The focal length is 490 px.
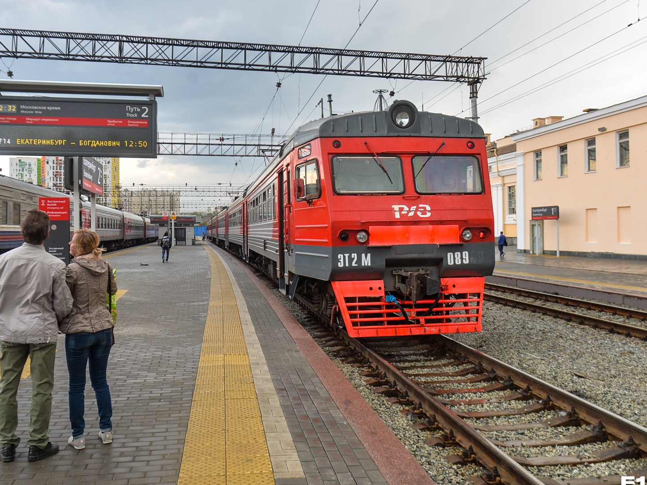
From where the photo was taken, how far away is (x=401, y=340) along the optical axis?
25.1 feet

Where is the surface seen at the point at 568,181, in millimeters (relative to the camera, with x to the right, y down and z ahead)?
(12670, -3174, 26167)

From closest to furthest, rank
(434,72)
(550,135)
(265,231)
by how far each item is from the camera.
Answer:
(265,231) < (434,72) < (550,135)

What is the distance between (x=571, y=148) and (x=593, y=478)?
25.8 meters

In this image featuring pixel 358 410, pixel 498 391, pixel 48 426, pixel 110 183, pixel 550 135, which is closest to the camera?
pixel 48 426

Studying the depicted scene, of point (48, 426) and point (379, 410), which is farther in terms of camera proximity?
point (379, 410)

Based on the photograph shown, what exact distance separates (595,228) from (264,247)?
63.3 ft

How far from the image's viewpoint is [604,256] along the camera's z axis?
24.1 metres

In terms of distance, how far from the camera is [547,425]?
4.41 meters

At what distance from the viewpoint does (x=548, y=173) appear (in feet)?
90.8

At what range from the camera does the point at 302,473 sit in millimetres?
3243

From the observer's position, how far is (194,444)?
3.62 m

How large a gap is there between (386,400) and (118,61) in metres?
16.7

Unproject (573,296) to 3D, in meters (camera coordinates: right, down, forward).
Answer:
(6.26, 1.36, 12.74)

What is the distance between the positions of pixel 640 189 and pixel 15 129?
23751mm

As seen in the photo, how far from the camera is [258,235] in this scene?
1371cm

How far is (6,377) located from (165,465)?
128cm

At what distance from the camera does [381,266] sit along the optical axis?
6.41m

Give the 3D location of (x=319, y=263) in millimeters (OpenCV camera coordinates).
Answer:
(-57, 276, 6653)

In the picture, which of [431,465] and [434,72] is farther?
[434,72]

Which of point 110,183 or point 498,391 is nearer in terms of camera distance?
point 498,391

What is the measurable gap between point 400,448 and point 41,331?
8.79ft

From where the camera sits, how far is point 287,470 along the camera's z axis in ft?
10.7
